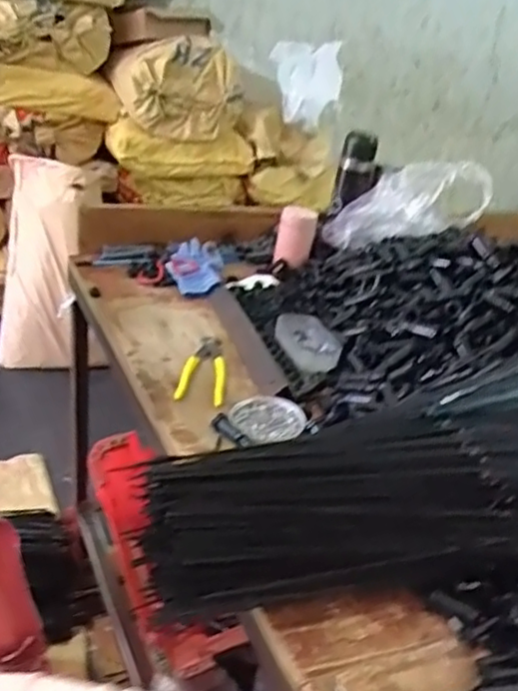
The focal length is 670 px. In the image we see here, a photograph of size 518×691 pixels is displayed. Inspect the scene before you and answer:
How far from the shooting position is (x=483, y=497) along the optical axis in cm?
61.7

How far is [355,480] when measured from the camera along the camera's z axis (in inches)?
23.96

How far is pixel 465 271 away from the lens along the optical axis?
1.017 meters

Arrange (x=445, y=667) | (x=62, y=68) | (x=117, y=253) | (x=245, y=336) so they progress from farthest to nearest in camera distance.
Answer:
(x=62, y=68) > (x=117, y=253) > (x=245, y=336) > (x=445, y=667)

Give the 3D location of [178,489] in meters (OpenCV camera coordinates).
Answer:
(-0.071, 0.126, 0.573)

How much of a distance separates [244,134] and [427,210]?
1.168m

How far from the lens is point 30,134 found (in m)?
2.137

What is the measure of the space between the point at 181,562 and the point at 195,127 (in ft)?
6.042

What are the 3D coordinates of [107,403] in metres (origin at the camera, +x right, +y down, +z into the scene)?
(-0.496, 0.192, 2.162)

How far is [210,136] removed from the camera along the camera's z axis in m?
2.168

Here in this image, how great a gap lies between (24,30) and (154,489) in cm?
189.2

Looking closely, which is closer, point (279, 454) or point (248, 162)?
point (279, 454)

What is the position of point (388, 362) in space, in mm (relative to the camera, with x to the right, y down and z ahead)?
(174, 26, 912)

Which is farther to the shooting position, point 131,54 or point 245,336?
point 131,54

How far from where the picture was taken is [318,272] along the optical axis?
46.25 inches

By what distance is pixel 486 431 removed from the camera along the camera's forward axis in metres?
0.667

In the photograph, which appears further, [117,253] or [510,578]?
[117,253]

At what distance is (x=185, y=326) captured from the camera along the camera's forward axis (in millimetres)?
1011

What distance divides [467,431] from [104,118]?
6.343 ft

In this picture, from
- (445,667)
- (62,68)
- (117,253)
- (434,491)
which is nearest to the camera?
(445,667)

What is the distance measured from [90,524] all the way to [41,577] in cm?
15.0

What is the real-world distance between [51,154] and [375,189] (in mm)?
1412

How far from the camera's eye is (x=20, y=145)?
213.5 cm
